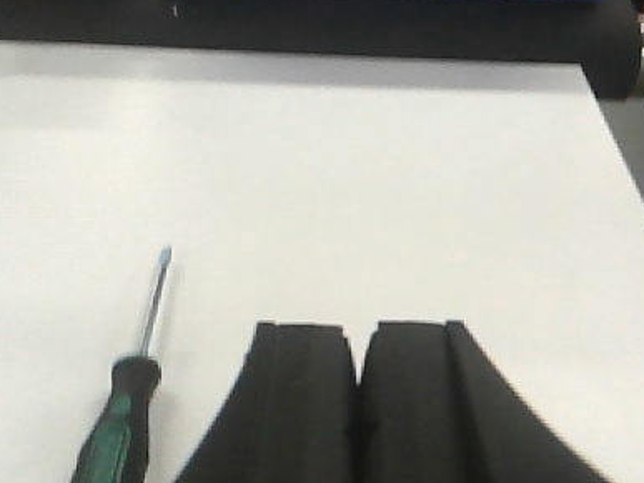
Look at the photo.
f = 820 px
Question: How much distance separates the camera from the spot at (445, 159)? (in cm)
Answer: 63.4 cm

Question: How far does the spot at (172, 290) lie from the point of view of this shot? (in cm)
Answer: 51.5 cm

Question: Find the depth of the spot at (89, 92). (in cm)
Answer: 70.6 cm

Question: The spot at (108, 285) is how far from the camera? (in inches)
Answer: 20.4 in

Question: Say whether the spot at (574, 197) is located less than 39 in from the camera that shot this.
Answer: yes

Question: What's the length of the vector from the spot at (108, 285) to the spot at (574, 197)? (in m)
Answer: 0.328 m

